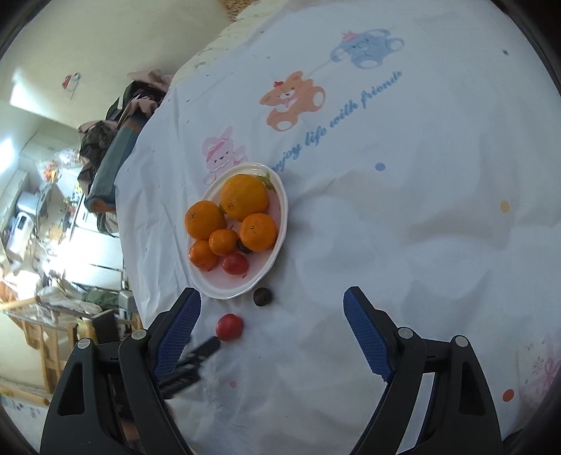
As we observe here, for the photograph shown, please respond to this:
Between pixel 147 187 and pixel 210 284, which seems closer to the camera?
pixel 210 284

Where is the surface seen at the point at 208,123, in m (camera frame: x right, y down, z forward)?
(-0.148, -0.255, 0.440)

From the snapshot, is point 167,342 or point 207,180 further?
point 207,180

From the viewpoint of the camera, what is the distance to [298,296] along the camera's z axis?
0.709ft

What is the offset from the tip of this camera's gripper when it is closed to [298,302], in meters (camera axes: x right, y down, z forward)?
(0.026, 0.036, 0.085)

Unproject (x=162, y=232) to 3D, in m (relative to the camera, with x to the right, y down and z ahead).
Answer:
(-0.238, -0.001, 0.430)

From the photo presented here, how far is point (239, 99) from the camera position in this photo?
39.2 centimetres

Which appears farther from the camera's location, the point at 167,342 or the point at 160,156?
the point at 160,156

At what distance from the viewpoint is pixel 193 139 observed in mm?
455

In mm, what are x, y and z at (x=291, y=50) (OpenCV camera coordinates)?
(42, -384, 331)

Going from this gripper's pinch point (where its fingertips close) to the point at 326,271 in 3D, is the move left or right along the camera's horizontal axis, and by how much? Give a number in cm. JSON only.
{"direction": "right", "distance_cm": 5.1}

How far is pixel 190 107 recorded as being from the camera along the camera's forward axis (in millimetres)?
516

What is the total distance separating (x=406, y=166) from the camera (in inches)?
6.65

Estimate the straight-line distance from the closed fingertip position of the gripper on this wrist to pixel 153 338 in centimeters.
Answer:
7.7

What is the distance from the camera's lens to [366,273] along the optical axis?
0.176m

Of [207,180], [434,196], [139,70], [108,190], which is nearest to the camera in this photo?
[434,196]

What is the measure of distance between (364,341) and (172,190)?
482 millimetres

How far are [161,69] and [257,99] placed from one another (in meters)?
1.274

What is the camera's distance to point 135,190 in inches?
20.02

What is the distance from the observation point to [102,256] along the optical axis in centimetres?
198.7

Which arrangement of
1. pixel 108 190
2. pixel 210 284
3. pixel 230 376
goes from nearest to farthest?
pixel 230 376 < pixel 210 284 < pixel 108 190

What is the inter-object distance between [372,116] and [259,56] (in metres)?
0.390

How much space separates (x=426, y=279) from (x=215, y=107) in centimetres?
52.4

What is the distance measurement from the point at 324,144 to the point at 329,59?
0.184 metres

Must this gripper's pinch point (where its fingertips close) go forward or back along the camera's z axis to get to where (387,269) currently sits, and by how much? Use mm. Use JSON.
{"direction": "forward", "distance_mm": 35}

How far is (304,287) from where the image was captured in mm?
213

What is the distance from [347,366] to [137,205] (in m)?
0.584
